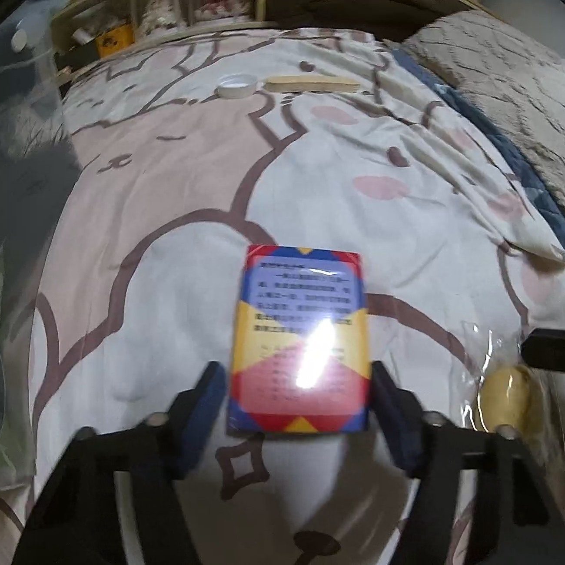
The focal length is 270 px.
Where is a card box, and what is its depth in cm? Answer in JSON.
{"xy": [300, 335], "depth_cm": 11.2}
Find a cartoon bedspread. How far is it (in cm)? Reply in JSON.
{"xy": [174, 183], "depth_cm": 17.2}
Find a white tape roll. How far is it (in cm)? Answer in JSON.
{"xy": [237, 85], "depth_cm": 25.4}
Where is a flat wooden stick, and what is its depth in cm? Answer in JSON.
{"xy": [311, 84], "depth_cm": 25.8}
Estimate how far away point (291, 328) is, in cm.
11.3
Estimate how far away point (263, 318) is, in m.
0.114
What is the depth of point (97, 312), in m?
0.127
